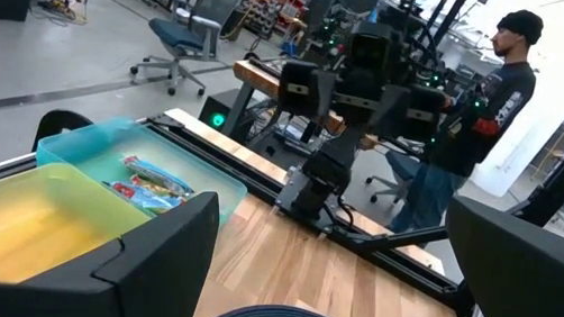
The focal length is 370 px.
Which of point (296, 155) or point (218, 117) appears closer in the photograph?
point (218, 117)

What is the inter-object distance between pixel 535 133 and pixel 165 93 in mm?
4355

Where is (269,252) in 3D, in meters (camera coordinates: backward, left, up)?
(-0.614, 0.020, -0.156)

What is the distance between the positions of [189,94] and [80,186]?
323.0 centimetres

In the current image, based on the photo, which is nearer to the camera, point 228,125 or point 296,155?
point 228,125

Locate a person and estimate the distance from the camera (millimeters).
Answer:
(484, 114), 1875 millimeters

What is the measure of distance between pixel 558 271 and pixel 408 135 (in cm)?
37.9

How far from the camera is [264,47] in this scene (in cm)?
485.3

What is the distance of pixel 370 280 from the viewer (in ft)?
2.23

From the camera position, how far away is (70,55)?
10.092ft

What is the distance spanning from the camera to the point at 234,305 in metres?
0.49

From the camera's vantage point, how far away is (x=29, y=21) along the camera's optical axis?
3.28m

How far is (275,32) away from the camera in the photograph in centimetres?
474.2

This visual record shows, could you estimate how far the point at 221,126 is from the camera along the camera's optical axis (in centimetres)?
227.5

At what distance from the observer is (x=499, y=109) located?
6.079 feet

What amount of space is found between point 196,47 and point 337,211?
3077mm

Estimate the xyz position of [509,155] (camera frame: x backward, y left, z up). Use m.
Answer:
(-4.472, -2.932, 0.035)

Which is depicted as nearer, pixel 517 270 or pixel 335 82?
pixel 517 270
